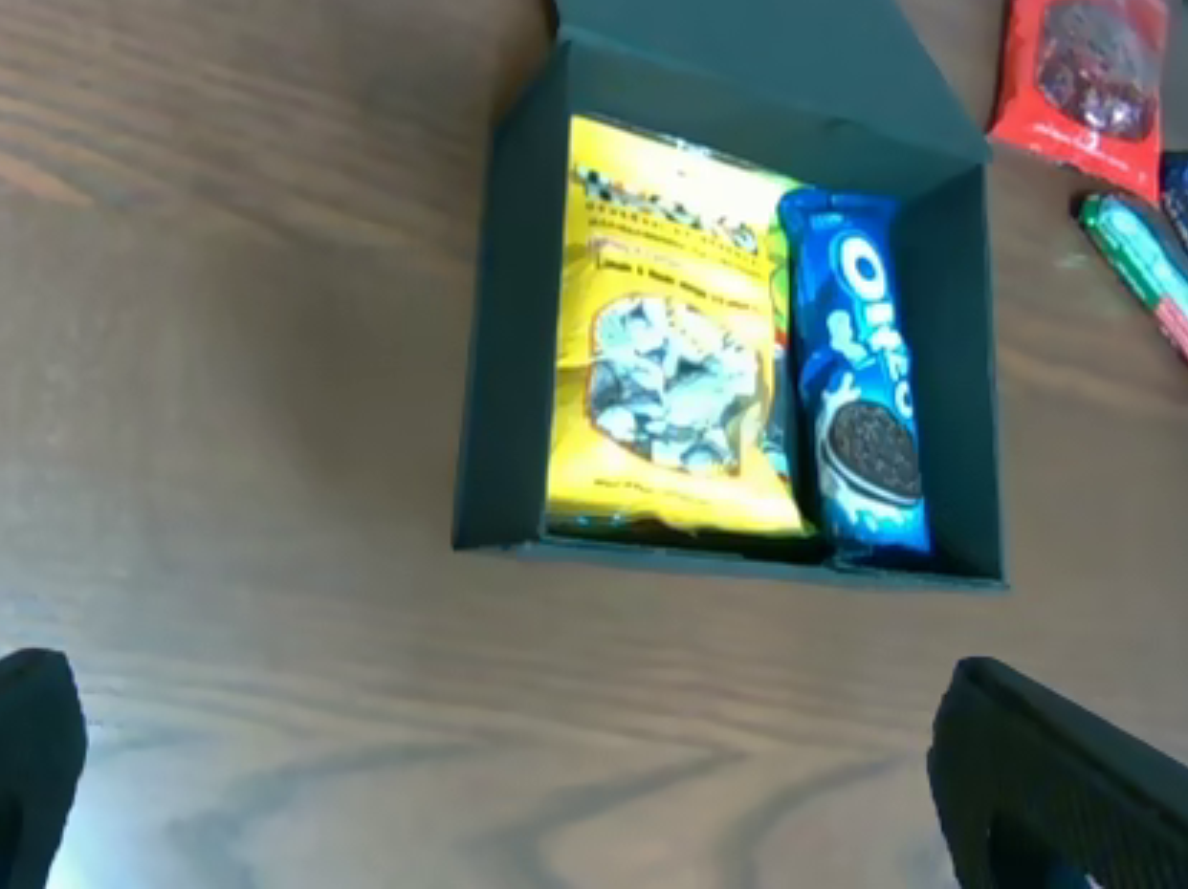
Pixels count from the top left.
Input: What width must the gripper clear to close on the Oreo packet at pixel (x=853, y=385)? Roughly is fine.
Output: 5 centimeters
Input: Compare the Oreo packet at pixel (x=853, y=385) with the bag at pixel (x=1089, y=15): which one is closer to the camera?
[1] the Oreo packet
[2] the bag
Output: 1
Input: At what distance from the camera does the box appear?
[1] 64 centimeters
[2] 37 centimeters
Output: 2
